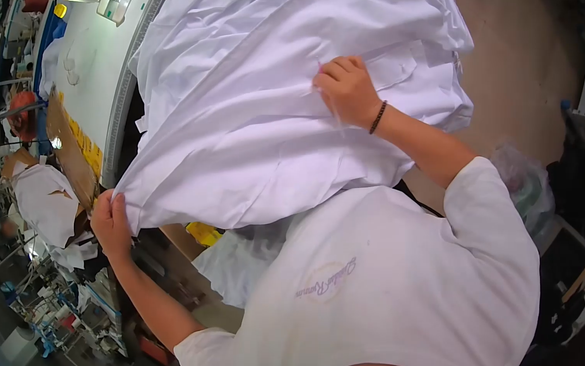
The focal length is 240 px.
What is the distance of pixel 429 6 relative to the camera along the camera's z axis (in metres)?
0.27

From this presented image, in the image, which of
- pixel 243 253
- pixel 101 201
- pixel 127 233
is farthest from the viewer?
pixel 243 253

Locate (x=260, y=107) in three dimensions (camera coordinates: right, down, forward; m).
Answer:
(-0.046, -0.106, 0.321)

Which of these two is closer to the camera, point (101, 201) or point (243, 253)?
point (101, 201)

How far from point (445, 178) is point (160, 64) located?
0.55 metres

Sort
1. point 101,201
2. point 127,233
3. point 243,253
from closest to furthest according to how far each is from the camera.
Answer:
point 101,201, point 127,233, point 243,253

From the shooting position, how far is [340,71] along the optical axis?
0.958 ft

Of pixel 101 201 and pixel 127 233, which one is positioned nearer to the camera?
pixel 101 201

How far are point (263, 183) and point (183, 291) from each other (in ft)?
6.69

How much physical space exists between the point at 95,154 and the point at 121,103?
9.13 inches

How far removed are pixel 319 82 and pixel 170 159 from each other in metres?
0.23

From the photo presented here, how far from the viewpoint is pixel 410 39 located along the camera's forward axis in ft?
1.07

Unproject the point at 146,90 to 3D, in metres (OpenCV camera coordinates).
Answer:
(-0.317, -0.190, 0.414)

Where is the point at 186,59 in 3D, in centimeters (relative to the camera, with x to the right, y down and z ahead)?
(-19.6, -21.9, 35.8)

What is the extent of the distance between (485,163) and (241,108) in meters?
0.34

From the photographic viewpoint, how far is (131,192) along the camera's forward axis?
0.29 m

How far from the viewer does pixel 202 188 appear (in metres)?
0.32

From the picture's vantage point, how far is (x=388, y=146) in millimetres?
386

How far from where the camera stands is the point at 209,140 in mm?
308

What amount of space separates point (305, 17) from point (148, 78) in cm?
33.8

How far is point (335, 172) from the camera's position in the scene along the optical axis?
0.35m

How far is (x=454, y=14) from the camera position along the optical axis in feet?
0.96
